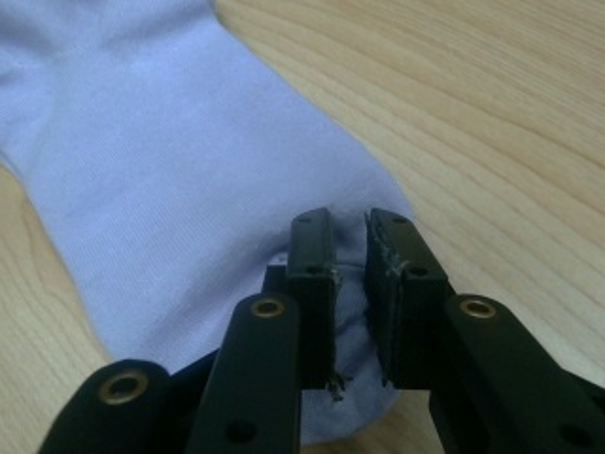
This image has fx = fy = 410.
Q1. Locate the sock and estimate the distance from the camera (centimeters). Don't guess: give unknown if it isn't shown.
A1. 163,161, 11.4 centimeters

Q2. What distance is the spot at pixel 314,415 from the camera at in centimeters? Digits only.
A2. 8.3

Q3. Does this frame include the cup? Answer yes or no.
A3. No

Q4. Give me the depth of the spot at pixel 530,263. I need it in centimeters. Digits only.
A4. 11.5

